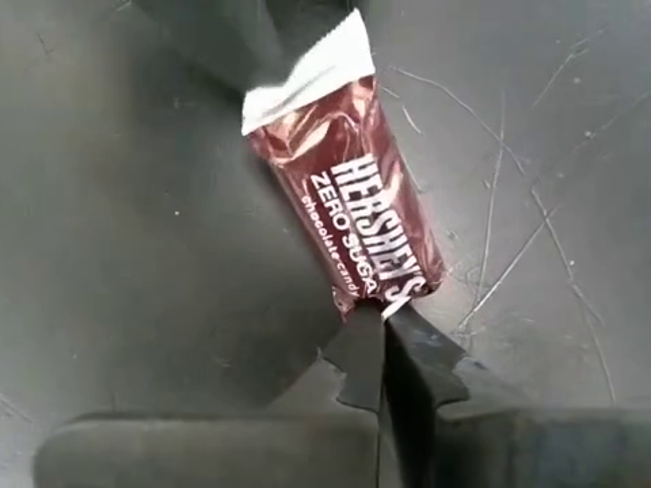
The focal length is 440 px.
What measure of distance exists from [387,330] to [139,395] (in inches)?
2.39

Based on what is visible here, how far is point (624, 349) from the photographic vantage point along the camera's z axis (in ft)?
0.341

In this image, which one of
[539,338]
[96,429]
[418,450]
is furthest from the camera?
[539,338]

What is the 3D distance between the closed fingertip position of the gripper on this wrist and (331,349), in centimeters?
3.3

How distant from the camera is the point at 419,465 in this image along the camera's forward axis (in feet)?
0.229

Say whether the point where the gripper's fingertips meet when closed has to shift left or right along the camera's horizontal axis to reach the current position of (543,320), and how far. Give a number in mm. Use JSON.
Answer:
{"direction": "right", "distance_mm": 40}

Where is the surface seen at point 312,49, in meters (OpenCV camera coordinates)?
(-0.002, -0.036, 0.082)

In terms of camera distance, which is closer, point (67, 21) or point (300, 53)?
point (300, 53)

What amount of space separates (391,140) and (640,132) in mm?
68

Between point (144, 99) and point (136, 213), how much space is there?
2.7 cm

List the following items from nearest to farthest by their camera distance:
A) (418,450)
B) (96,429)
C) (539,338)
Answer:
(96,429)
(418,450)
(539,338)

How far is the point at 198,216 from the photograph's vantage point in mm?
105

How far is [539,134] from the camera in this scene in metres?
0.106

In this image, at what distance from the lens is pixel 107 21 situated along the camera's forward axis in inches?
4.20

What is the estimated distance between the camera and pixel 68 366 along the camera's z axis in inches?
4.09

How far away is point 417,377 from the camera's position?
69 millimetres

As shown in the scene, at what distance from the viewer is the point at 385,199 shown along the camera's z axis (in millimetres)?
84

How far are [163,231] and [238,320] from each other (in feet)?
0.090

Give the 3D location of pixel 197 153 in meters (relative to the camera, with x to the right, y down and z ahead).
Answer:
(-0.030, -0.021, 0.105)

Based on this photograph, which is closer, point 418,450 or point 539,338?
point 418,450

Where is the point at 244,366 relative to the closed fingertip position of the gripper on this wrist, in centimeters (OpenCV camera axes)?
(-3.1, 1.0, -0.5)

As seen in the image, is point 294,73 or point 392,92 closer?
point 294,73

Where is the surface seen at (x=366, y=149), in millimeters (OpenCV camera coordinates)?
(8, -17, 82)

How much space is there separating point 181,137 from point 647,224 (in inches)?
4.51

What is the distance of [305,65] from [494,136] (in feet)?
0.166

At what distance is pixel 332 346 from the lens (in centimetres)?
7.9

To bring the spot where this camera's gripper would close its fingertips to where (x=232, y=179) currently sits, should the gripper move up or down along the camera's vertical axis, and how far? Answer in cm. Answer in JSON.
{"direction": "up", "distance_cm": 3.4}
